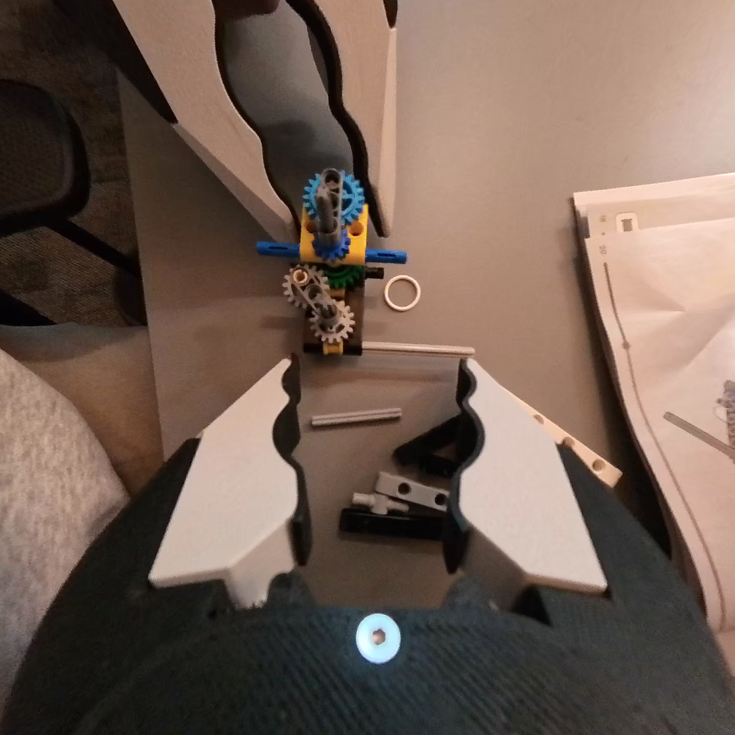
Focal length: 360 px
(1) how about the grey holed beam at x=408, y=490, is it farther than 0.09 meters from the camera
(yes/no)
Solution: yes
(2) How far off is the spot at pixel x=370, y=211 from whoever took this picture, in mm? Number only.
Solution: 154
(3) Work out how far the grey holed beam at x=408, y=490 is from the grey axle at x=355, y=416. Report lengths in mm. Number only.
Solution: 39
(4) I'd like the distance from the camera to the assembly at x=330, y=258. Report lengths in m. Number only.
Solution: 0.134
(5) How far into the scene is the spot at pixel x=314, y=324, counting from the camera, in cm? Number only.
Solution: 14.4
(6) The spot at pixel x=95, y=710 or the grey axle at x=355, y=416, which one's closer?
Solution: spot at pixel x=95, y=710
